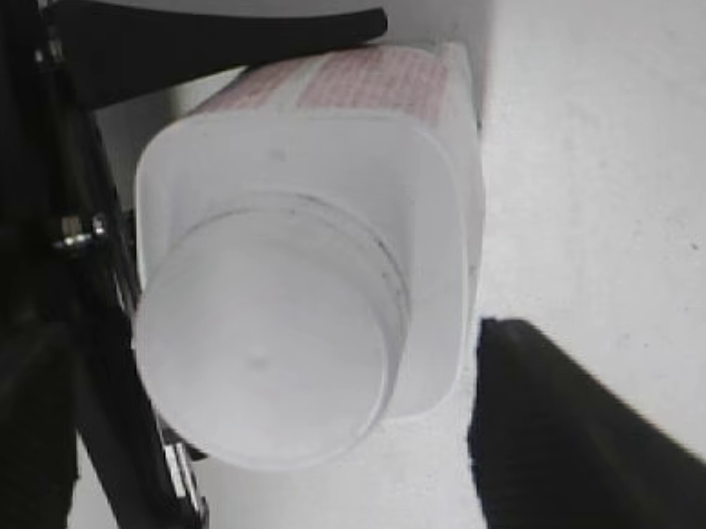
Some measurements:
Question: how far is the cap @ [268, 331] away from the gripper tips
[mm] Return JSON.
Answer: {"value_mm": 8}

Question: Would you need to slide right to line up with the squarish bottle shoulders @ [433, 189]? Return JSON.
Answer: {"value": true}

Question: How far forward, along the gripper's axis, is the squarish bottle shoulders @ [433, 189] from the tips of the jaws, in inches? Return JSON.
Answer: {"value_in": 1.2}

